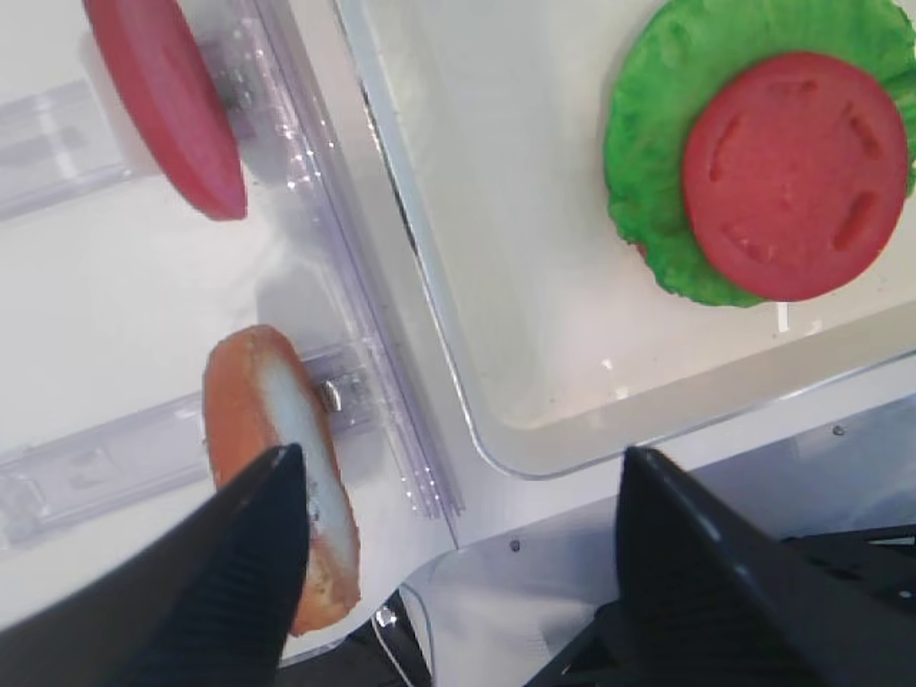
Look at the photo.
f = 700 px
does the gripper need to shift right to line up with the tomato slice at <793, 178>
(yes/no) Yes.
Looking at the wrist feed, should the fingers be moved up or down to point at the tomato slice at <793, 178>? up
